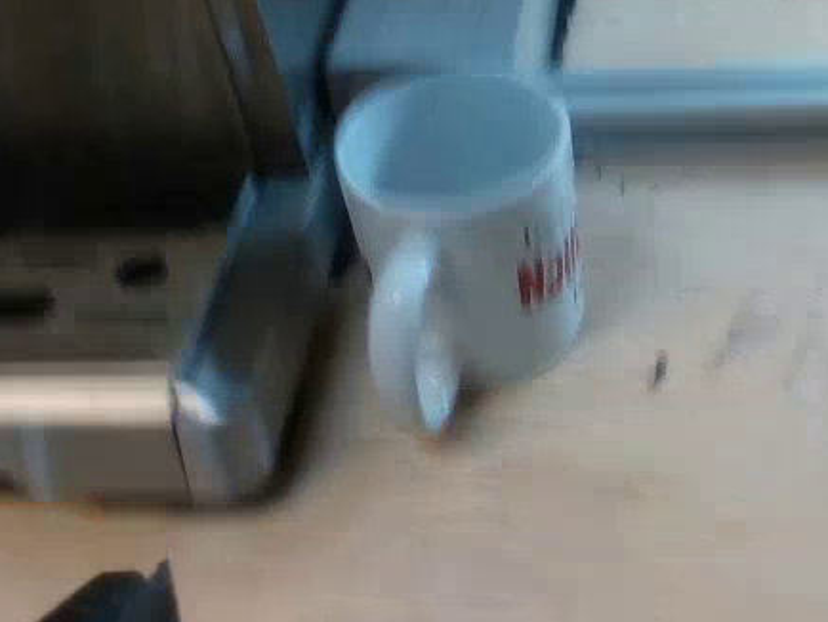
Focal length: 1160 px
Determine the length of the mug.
About 11.5 cm

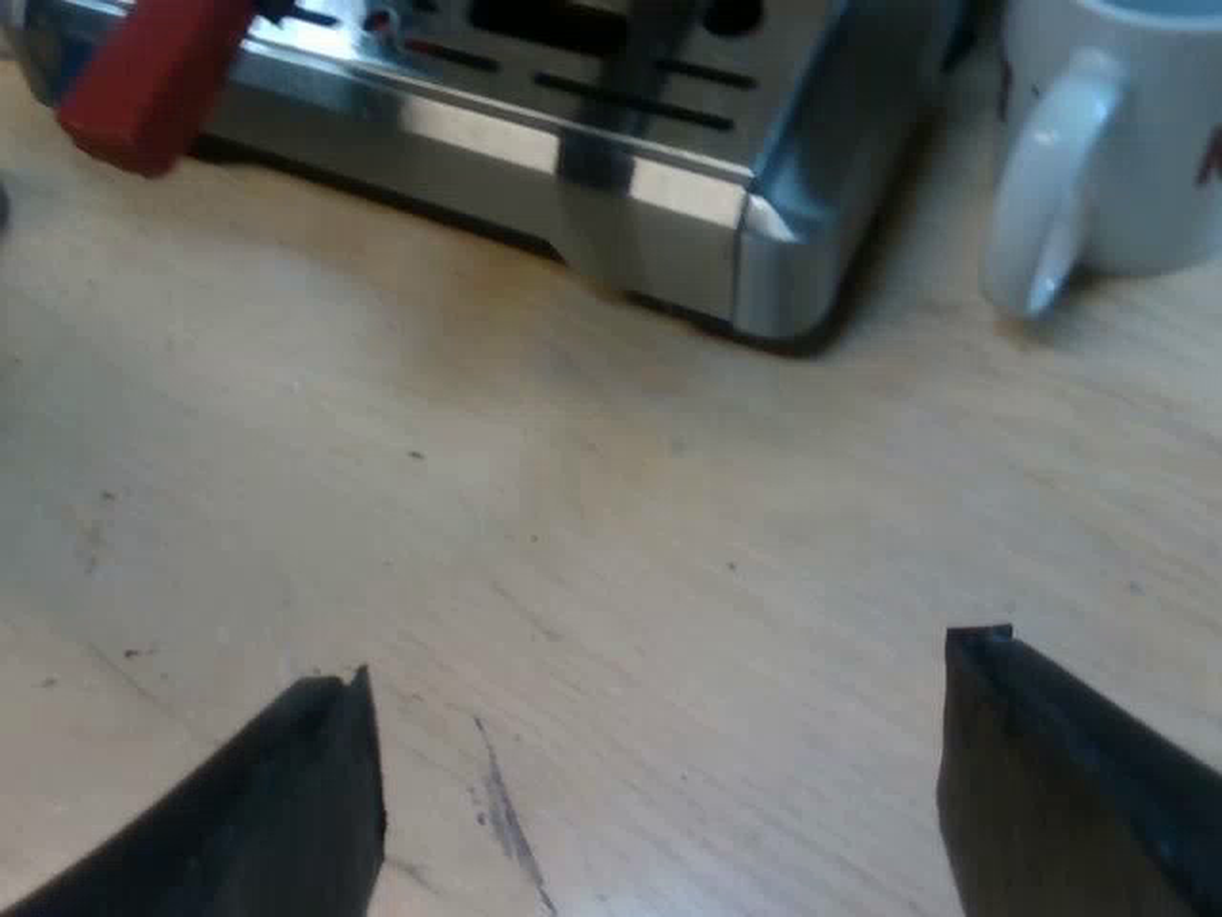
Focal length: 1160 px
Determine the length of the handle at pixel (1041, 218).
About 6.9 cm

